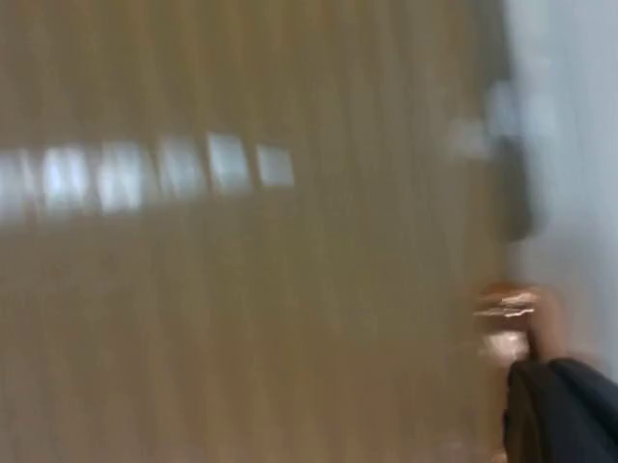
### How far is the surface at (544, 417) from where the picture was taken?
Approximately 94 mm.

### Range to the surface at (579, 412)?
Approximately 101 mm.

### From the camera, how far is the surface at (595, 447)?
Approximately 87 mm.

### Compute the depth of the surface at (597, 419) in camera coordinates.
Approximately 99 mm.

### How much is the distance from the surface at (579, 412) to the surface at (544, 417)?
Approximately 11 mm.

